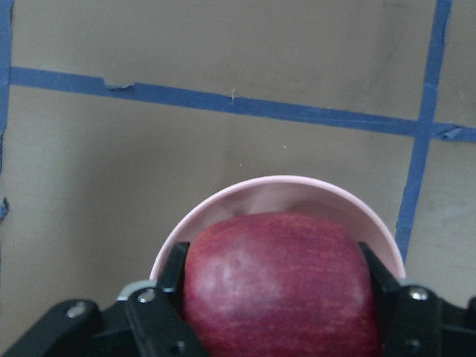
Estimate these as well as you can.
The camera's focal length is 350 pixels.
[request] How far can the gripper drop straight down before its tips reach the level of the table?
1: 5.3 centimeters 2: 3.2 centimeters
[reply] 1
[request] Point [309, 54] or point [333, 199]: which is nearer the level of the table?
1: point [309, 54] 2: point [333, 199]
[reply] 1
